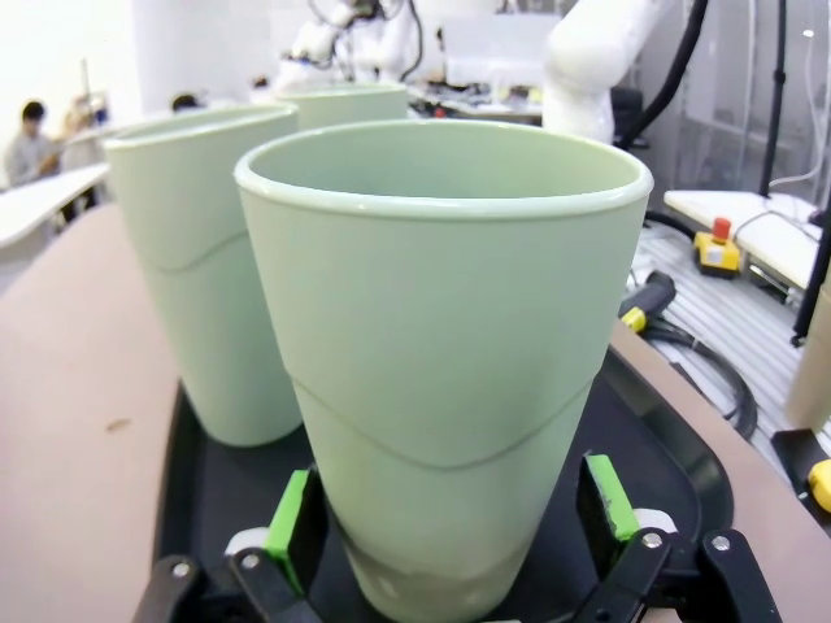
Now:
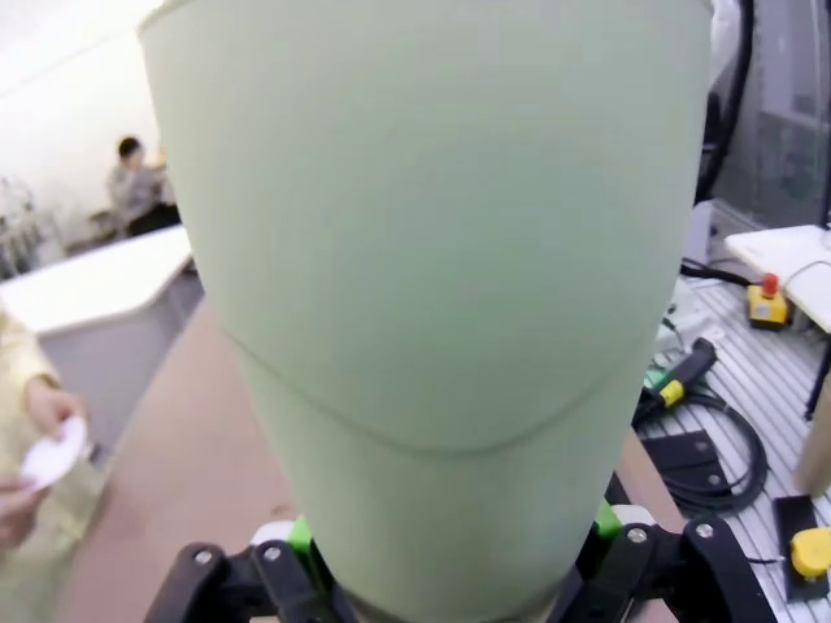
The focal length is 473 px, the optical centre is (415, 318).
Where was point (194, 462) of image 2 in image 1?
[23, 371]
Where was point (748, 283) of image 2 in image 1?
[694, 232]
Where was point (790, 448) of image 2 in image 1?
[773, 386]
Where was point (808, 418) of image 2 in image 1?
[796, 346]
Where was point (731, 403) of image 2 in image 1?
[700, 338]
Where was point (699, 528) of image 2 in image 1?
on the gripper
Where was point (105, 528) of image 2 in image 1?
out of view
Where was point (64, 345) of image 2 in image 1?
out of view
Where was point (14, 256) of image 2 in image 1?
out of view
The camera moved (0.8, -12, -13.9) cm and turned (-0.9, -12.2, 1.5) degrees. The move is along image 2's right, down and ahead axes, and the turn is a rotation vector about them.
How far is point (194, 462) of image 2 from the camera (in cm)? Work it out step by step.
Match in image 1: (23, 371)
Lens distortion: too large to triangulate
Depth ≈ 48.1 cm
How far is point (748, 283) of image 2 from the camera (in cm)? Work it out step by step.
Match in image 1: (694, 232)
Lens distortion: too large to triangulate
Depth ≈ 80.3 cm
